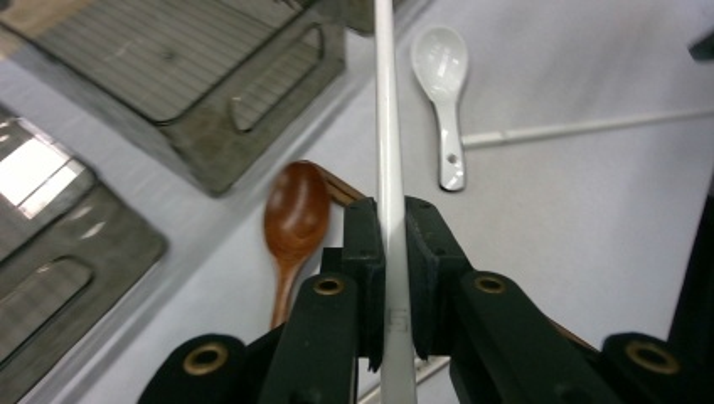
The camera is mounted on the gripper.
The camera sees the wooden spoon at [293, 216] at a depth of 21.1 cm.
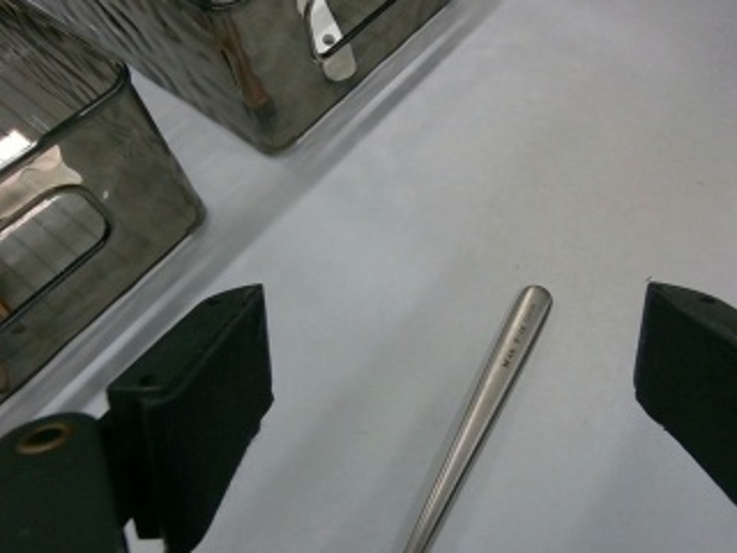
The camera sees the metal chopstick at [489, 381] at a depth of 18.2 cm.
